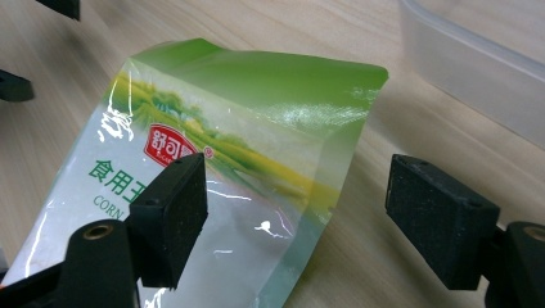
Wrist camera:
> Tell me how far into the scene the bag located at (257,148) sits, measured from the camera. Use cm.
12.2 centimeters
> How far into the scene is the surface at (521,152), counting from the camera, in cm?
10.7 centimeters
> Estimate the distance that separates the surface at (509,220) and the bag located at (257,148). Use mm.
100 millimeters
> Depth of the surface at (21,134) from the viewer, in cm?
23.5 centimeters
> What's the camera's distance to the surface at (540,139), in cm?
9.9 centimeters
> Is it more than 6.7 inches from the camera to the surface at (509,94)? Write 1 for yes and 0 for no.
0
